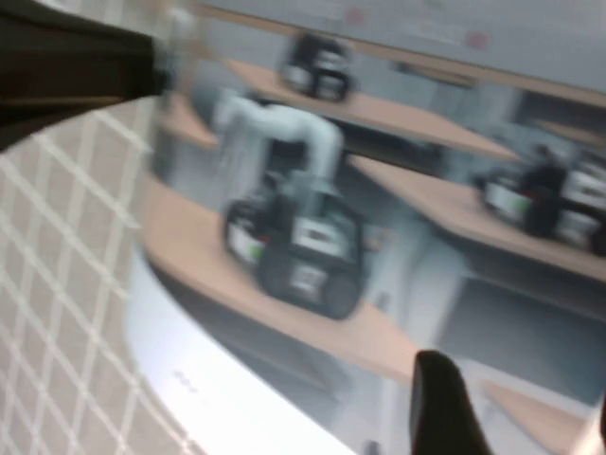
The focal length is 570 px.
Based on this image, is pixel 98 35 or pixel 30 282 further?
pixel 30 282

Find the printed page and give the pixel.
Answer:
(303,190)

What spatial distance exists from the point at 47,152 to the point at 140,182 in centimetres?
11.3

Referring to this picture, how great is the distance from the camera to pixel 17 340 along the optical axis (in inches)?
16.38

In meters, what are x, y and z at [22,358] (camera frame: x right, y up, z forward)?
(-0.198, -0.084, 0.413)

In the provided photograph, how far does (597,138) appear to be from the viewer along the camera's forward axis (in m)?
0.129

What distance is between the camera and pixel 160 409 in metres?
0.289

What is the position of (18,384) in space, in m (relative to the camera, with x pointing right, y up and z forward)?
(-0.206, -0.105, 0.422)

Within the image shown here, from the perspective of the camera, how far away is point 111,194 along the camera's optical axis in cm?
30.7

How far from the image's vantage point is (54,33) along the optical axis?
0.681 ft

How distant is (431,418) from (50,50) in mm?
189

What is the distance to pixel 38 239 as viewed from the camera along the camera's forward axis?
0.378 meters

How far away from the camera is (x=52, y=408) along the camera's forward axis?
0.382 m

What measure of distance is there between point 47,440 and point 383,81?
35.2 centimetres

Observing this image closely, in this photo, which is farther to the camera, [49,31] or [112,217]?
[112,217]

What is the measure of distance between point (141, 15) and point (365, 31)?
0.151 metres

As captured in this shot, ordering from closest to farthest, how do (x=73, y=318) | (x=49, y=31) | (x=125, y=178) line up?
(x=49, y=31), (x=125, y=178), (x=73, y=318)

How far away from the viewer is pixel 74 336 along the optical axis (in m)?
0.351
